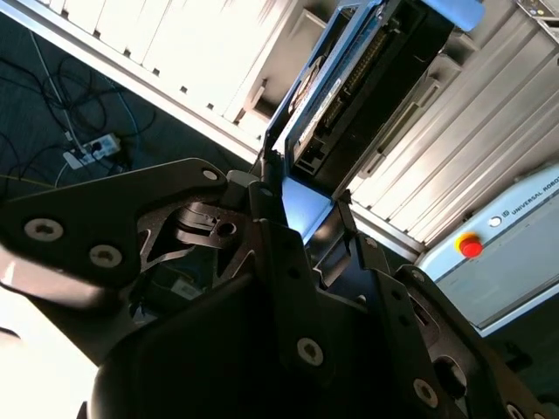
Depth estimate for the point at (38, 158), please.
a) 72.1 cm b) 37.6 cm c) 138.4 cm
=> c)
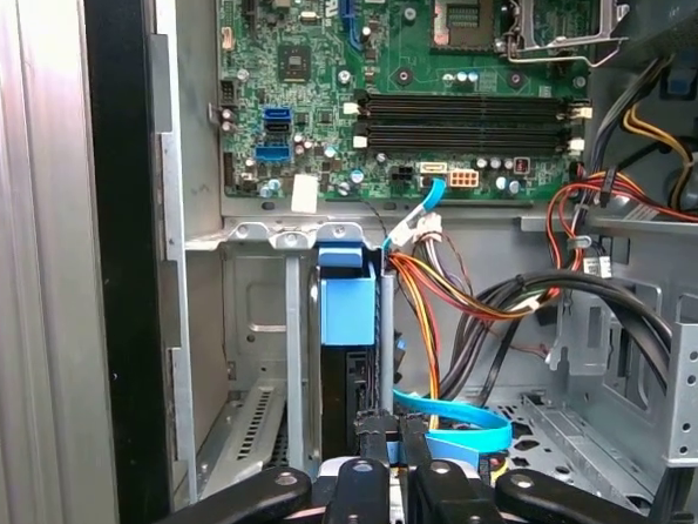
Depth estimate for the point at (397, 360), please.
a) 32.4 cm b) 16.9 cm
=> a)
